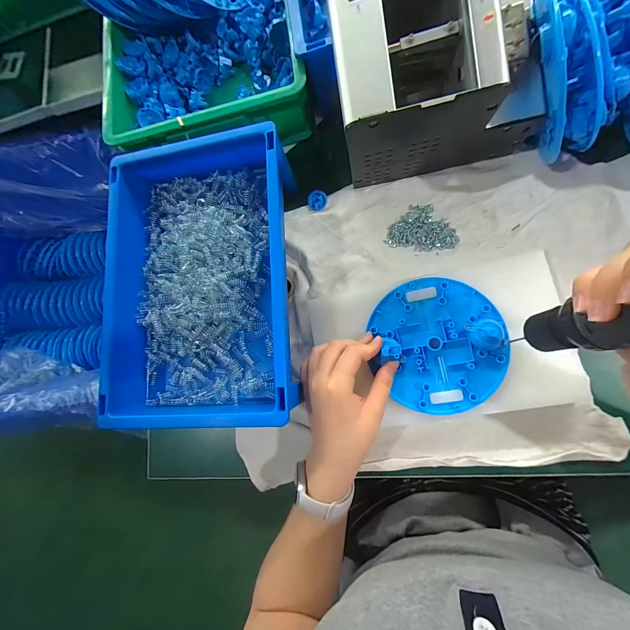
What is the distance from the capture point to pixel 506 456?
11.87 inches

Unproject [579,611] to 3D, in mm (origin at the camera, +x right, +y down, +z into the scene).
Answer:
(158, 178, 177)

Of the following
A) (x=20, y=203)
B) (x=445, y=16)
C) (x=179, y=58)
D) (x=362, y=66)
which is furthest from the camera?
(x=20, y=203)

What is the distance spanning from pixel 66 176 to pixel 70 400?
49.8 cm

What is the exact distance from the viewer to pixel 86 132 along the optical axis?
23.25 inches

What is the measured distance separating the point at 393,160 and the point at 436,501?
0.403 meters

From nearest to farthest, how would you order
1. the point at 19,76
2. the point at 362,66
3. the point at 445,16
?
1. the point at 362,66
2. the point at 445,16
3. the point at 19,76

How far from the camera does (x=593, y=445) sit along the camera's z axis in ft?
0.938

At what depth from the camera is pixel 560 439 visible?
0.966ft

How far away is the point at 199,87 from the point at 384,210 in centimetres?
33.5

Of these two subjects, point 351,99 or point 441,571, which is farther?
point 351,99

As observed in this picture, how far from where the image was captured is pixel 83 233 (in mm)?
777

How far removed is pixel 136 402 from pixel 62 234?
2.305ft

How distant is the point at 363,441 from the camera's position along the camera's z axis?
0.885 feet

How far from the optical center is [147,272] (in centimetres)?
36.3

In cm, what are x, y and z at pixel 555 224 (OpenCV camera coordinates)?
(26.1, -9.8, 32.1)

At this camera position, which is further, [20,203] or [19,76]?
[20,203]

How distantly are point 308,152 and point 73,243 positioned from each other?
0.714 meters

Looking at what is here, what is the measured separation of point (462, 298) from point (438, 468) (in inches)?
7.01

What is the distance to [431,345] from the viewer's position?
30.0 cm

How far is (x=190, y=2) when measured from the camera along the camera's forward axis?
40.0 cm

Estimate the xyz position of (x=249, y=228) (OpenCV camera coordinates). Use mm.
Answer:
(-77, -102, 348)

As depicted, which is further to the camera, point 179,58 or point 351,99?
point 179,58
